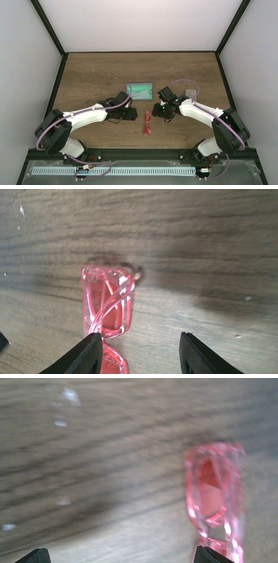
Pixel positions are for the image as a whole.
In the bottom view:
left/right shift for the sunglasses near (214,490): right by 76mm
camera depth of the sunglasses near (214,490): 165mm
